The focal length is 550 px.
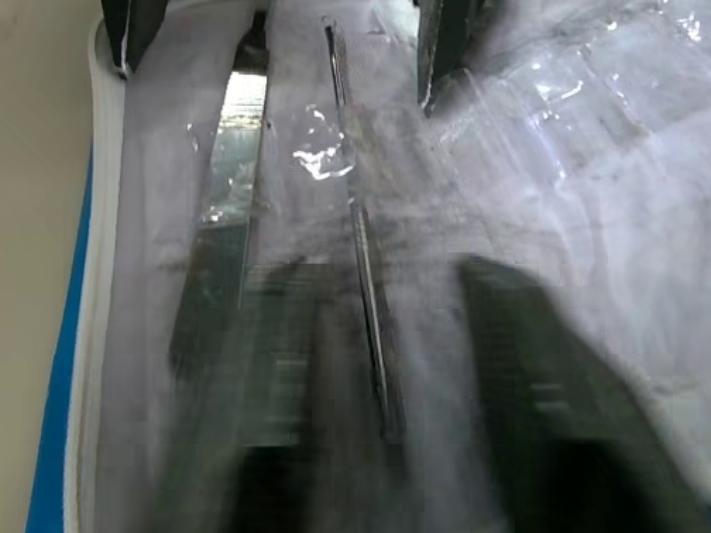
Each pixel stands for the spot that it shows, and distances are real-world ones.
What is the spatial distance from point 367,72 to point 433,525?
0.344 feet

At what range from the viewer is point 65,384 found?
0.096m

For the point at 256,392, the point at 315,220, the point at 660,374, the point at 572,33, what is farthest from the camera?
the point at 572,33

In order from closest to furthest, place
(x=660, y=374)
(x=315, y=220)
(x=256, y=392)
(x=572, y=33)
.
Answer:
1. (x=256, y=392)
2. (x=660, y=374)
3. (x=315, y=220)
4. (x=572, y=33)

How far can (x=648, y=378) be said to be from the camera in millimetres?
92

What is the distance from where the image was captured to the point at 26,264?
111 millimetres

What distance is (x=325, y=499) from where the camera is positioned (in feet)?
0.271

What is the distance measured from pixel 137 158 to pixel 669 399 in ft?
0.368

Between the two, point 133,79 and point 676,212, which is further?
point 133,79

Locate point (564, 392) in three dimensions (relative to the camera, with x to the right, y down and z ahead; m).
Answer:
(0.025, 0.015, 0.068)

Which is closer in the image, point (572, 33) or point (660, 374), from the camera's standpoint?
point (660, 374)

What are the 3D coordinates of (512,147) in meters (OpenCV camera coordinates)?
(0.035, -0.027, 0.123)

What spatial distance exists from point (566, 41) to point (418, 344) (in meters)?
0.091

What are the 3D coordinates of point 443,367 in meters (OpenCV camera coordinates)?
(0.015, 0.017, 0.094)

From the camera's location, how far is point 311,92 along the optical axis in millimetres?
133

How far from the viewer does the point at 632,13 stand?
13.6cm

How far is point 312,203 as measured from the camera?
0.375 feet

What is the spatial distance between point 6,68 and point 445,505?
0.509 ft

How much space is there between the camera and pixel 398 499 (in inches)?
3.25

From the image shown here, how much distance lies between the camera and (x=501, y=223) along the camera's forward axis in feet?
0.371

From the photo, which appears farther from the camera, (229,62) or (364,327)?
(229,62)

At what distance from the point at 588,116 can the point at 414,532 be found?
9.3 cm

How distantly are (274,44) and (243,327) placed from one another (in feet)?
0.316
